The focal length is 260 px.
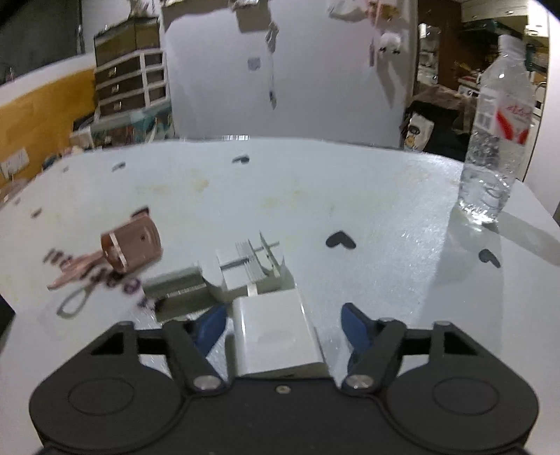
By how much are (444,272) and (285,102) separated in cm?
105.9

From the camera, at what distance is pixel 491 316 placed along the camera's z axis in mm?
154

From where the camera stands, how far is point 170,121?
1152 mm

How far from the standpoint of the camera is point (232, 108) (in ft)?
3.561

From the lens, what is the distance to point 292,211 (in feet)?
0.877

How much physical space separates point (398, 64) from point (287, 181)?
92.5 centimetres

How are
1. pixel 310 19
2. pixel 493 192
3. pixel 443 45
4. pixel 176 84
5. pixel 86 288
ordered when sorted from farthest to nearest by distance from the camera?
pixel 443 45 → pixel 176 84 → pixel 310 19 → pixel 493 192 → pixel 86 288

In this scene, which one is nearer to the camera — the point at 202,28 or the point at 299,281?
the point at 299,281

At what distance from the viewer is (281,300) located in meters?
0.151

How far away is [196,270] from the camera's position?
0.574ft

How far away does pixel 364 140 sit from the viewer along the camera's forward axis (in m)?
1.048

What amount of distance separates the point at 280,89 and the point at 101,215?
38.39 inches

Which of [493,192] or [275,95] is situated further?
[275,95]

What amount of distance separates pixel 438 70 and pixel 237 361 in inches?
137.16

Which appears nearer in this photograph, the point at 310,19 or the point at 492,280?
the point at 492,280

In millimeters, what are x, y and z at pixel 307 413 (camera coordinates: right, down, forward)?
(4, 36, 46)

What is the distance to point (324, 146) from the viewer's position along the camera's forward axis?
0.404 m

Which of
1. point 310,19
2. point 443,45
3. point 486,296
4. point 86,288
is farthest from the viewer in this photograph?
point 443,45

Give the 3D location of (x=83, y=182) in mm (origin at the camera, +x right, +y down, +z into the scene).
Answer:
(-387, -115, 379)

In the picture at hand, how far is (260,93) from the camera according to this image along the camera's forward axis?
1020 mm

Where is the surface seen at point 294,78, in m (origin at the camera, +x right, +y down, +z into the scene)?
(0.036, -0.699, 0.950)

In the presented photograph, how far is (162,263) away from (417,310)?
0.214 m

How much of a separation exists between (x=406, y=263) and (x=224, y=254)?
0.150 metres
